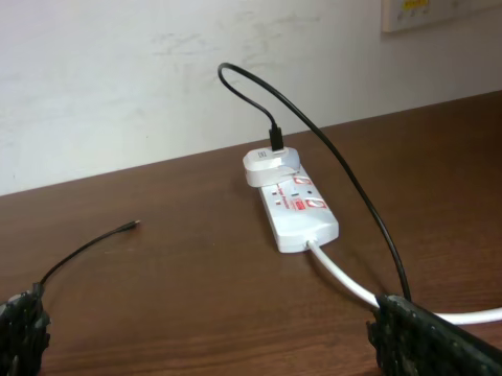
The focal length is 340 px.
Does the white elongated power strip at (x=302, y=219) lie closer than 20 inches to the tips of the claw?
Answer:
Yep
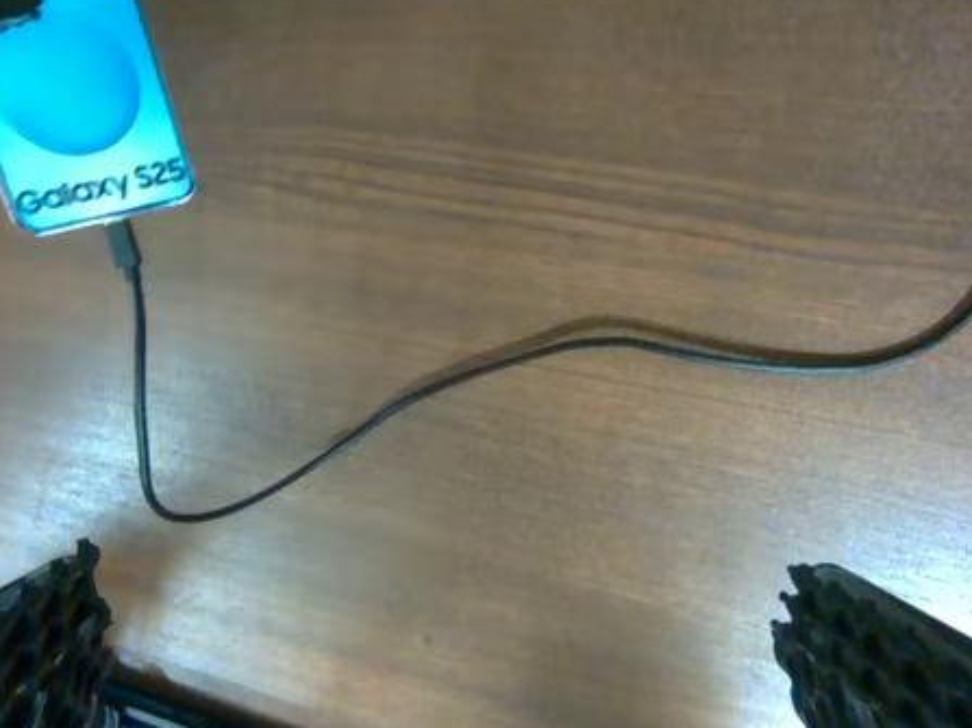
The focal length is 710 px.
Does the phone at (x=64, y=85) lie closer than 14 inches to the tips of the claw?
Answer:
Yep
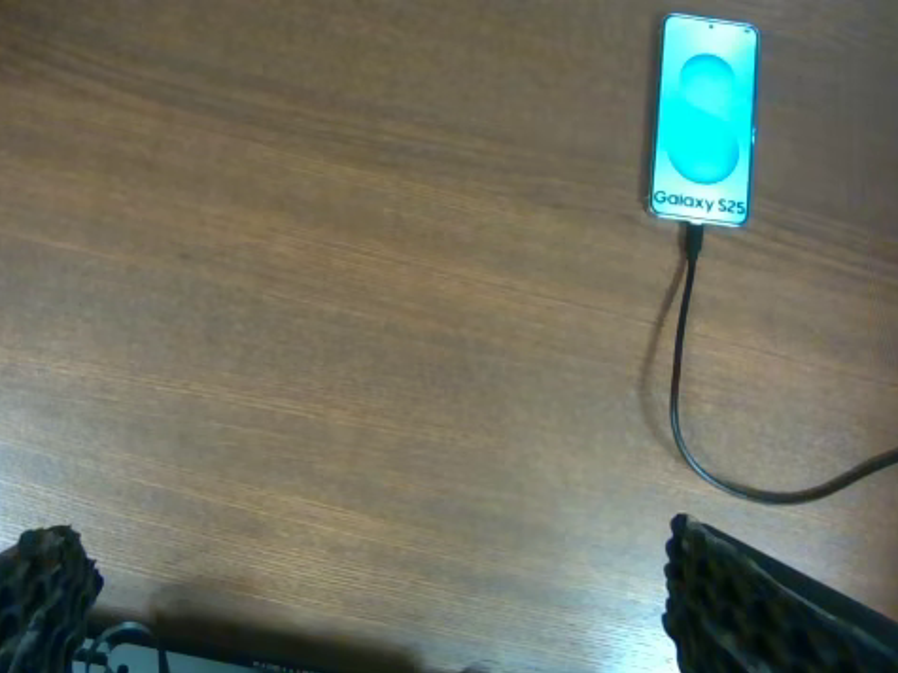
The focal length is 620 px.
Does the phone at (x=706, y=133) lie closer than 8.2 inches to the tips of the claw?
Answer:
Nope
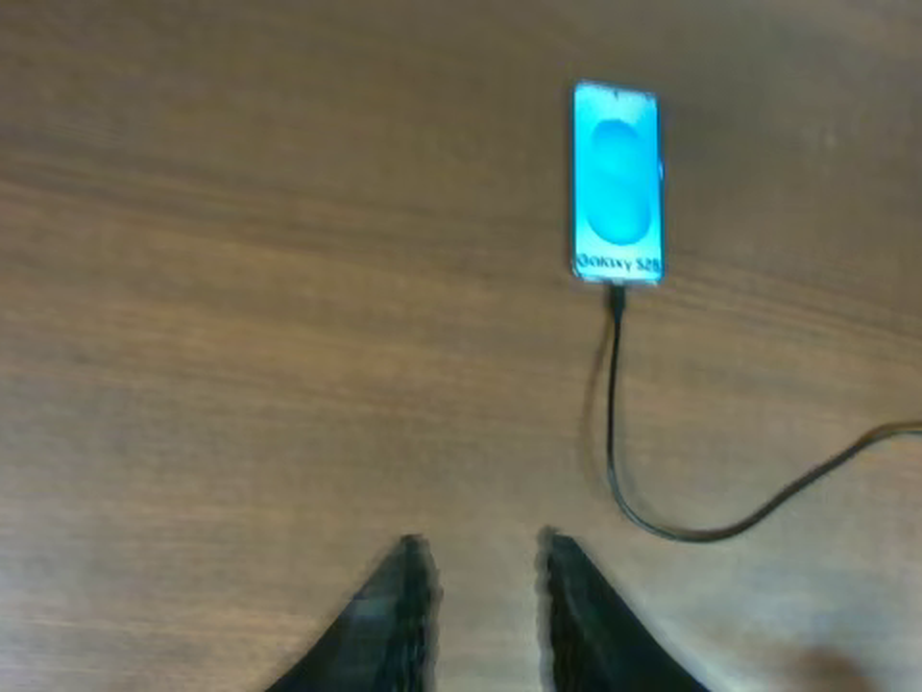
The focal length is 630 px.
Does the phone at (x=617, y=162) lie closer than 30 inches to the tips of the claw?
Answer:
Yep
